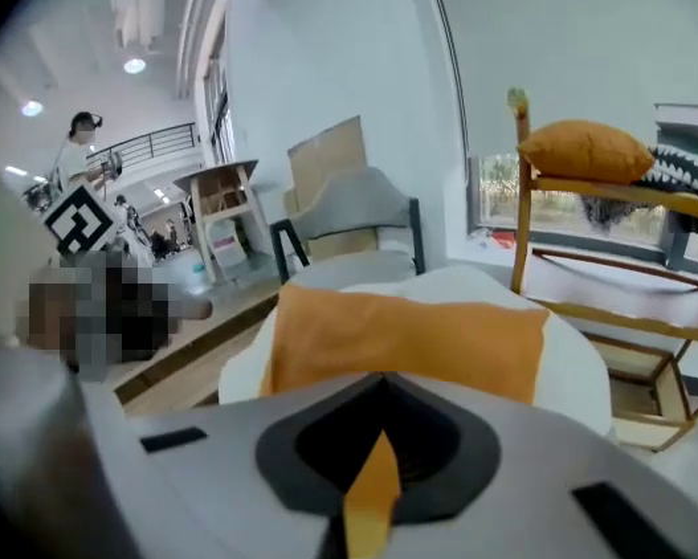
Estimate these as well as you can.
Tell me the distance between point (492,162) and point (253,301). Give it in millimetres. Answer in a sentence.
In the real scene, point (492,162) and point (253,301) are separated by 1401 mm, point to point.
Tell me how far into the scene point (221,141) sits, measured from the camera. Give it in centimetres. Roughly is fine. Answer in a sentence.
The camera is separated from point (221,141) by 348 cm.
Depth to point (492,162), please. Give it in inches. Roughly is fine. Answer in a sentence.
The estimated depth of point (492,162) from the camera is 24 in.
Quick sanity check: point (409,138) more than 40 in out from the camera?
no
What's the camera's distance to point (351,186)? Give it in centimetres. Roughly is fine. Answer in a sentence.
Point (351,186) sits 79 cm from the camera.
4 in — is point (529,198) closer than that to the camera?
no
